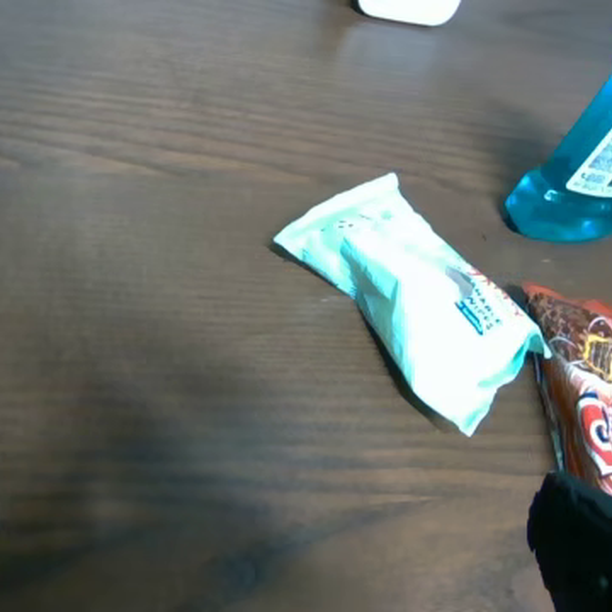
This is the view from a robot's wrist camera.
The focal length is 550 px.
To be level with the teal packet @ (456, 332), the gripper must still advance 0.131 m.
